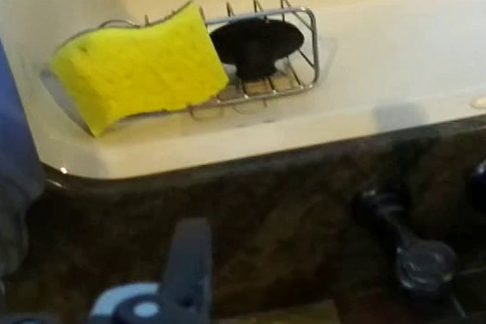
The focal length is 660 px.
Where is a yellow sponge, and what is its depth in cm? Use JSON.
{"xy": [133, 71], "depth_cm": 50.0}
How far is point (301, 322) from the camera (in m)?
0.55
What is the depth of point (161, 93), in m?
0.51
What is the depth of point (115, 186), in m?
0.48
